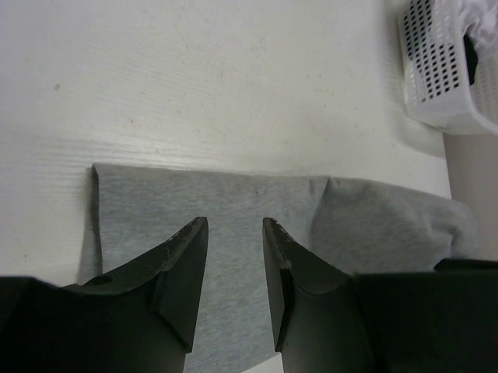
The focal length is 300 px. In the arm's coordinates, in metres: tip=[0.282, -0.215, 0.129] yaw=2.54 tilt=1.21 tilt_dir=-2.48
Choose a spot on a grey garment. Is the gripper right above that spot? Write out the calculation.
Grey garment: pixel (363, 225)
Spot straight below the gripper: (153, 236)
Offset right in the image ≈ 0.200 m
Offset up in the image ≈ 0.016 m
Image right, in the arm's axes = (cos(yaw), sin(yaw)) = (cos(2.54), sin(2.54)) = (-0.824, 0.566)
Image up, in the arm's axes = (-sin(yaw), cos(yaw)) = (-0.566, -0.824)
Move = offset right · image right + offset up · image up = 0.200 · (-0.824, 0.566) + 0.016 · (-0.566, -0.824) = (-0.174, 0.100) m
Target = tip + move = (0.282, -0.215) + (-0.174, 0.100) = (0.108, -0.115) m
Distance to move = √((-0.174)² + 0.100²) = 0.201 m
Lined up (within 0.02 m)? 0.201 ≥ 0.02, so no
